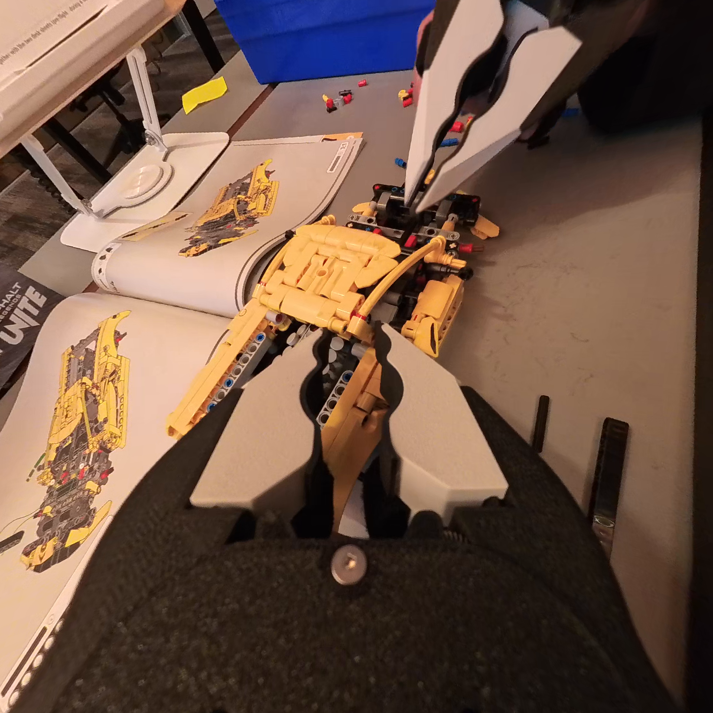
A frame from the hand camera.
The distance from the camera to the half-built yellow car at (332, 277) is 15.7 cm.
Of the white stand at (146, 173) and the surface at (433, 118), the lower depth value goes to the surface at (433, 118).
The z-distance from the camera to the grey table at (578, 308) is 18.4 cm.
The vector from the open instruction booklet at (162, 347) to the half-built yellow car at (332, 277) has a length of 15.4 cm.
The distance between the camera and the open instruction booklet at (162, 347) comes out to 22.5 cm.
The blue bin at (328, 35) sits 36.4 cm from the camera.
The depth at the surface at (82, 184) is 208.9 cm.
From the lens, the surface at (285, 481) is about 6.7 cm away.
